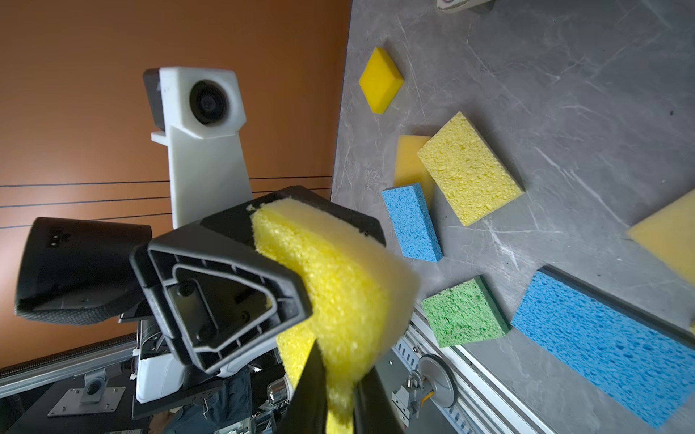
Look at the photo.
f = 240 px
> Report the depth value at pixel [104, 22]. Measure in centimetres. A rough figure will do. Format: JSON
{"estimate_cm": 41}
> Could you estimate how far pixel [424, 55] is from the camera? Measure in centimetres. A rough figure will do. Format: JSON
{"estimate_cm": 39}
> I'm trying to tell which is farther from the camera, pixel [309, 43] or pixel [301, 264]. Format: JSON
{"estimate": "pixel [309, 43]"}
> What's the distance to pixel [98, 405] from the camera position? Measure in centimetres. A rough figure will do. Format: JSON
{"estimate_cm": 56}
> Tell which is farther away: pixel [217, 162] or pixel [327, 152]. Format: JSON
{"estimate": "pixel [327, 152]"}
